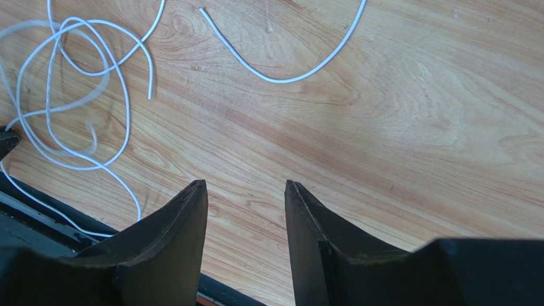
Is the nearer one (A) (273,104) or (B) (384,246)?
(B) (384,246)

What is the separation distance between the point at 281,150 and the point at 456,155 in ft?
0.323

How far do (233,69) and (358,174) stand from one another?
0.323 ft

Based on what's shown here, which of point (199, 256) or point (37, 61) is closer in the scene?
point (199, 256)

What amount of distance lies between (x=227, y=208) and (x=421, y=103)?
137 millimetres

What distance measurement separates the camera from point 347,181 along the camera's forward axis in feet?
0.688

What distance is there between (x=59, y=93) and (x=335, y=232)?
0.225 meters

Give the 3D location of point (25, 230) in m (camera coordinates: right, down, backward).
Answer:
(-0.216, 0.068, -0.274)

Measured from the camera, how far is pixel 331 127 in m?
0.201

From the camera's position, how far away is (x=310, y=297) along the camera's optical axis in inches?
3.41

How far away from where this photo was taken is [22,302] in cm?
3.2

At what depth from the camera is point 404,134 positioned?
0.195 meters

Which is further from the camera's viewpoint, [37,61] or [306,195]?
[37,61]

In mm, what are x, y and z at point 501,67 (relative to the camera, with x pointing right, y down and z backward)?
(115, -43, -176)

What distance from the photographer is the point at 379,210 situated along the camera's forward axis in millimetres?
213

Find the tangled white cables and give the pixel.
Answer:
(62,30)

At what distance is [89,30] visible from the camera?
0.206m

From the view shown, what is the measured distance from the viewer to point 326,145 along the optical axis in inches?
8.06
